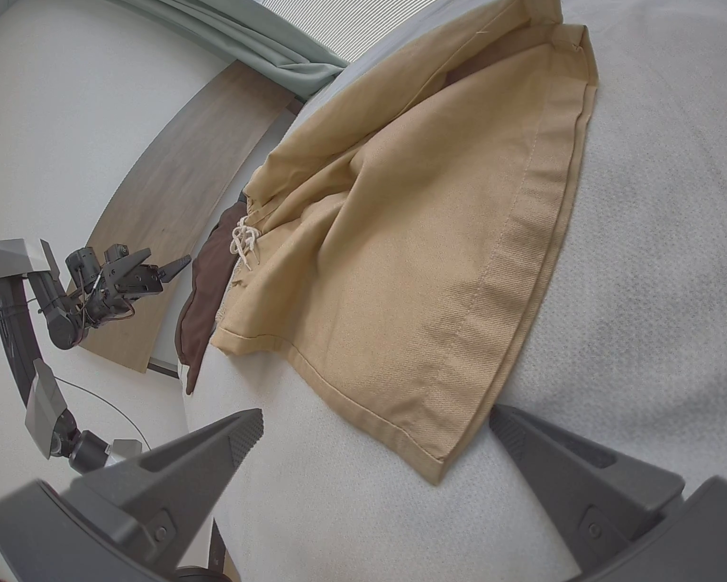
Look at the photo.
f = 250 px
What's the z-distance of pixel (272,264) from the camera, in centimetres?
16.8 cm or so.

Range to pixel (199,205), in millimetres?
The camera is 855 mm from pixel (199,205).

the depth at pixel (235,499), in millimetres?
Somewhere near 157 mm.

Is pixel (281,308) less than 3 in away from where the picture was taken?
nope

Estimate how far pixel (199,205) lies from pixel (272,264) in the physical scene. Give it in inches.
Close to 38.0 in.

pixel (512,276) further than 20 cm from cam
nope

